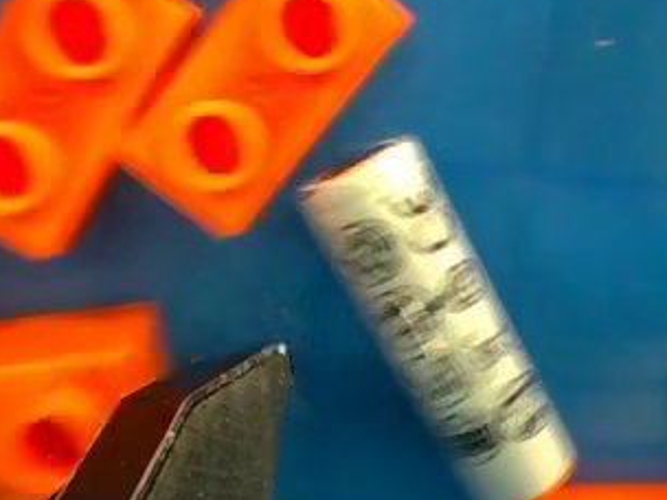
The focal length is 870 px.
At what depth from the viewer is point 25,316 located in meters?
0.11

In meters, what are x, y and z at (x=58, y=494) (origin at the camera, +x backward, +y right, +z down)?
(-0.070, -0.021, 0.019)

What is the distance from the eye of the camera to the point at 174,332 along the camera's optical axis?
111 millimetres

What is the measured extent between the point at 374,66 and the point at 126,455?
0.06m

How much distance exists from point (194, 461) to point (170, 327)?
37 mm

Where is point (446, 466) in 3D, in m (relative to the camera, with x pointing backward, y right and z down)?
(-0.119, 0.016, 0.030)

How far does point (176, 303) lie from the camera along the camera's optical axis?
11.1 cm

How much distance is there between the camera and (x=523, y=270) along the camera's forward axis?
0.11 metres

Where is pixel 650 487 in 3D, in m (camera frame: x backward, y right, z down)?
(-0.120, 0.046, 0.035)

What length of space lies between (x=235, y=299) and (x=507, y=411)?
37mm

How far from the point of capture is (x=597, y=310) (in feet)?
0.38

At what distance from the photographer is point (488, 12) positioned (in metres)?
0.11

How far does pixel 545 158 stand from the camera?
111 mm

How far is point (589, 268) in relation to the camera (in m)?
0.12

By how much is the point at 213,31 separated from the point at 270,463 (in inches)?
1.85

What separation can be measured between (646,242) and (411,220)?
3.6 cm

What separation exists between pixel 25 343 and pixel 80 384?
0.034 feet

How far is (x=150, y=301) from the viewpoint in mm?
110
